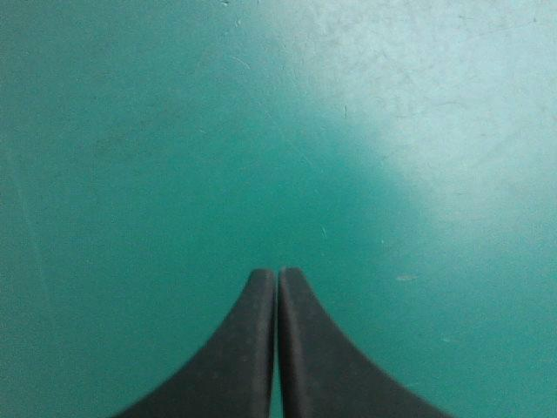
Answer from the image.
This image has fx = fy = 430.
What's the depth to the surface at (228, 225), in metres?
About 0.253 metres

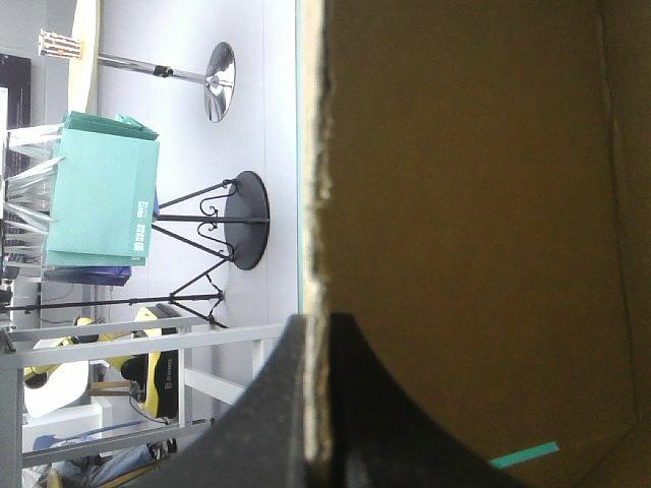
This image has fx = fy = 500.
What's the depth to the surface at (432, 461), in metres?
About 0.064 metres

